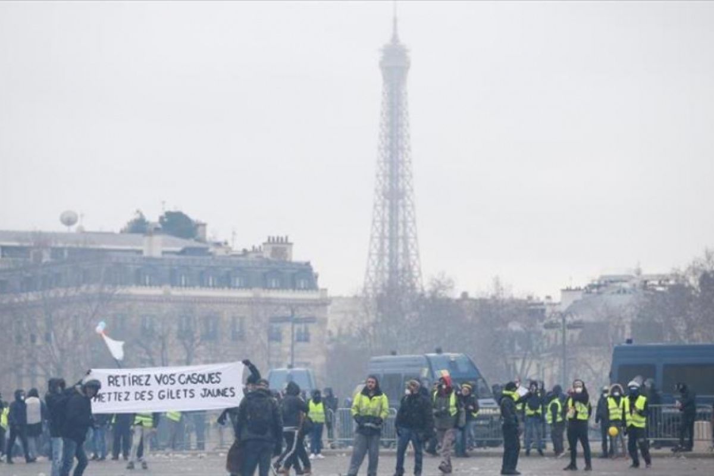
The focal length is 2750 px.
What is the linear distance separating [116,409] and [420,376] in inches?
451

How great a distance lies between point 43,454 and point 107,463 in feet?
22.5

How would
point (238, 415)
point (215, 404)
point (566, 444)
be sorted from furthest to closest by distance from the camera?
point (566, 444) → point (215, 404) → point (238, 415)

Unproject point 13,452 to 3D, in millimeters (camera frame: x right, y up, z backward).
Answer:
(-7876, -4917, -63000)

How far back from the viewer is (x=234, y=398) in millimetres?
51906

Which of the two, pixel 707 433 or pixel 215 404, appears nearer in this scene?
pixel 215 404

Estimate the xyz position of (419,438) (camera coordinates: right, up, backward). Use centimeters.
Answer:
(106, -339, -4656)

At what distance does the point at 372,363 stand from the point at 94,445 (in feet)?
32.2

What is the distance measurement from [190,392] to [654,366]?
14.5m

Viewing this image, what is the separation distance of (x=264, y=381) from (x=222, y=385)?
11.5 m

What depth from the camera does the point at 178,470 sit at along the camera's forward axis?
51.8 meters

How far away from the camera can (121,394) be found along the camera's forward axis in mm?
53406

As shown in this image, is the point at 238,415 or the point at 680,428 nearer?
the point at 238,415

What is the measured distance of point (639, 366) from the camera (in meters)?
63.3

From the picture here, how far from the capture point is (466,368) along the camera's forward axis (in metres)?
63.9

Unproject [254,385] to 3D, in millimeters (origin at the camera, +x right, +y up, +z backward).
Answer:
(-1522, -2192, -40750)

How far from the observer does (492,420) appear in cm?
6028

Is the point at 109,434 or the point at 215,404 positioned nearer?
the point at 215,404

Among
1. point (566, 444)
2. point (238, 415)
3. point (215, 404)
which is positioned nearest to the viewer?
point (238, 415)

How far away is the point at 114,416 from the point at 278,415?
1881 cm

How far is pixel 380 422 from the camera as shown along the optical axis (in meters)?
44.9

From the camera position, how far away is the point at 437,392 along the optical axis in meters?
49.6

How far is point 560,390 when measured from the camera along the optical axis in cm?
5734
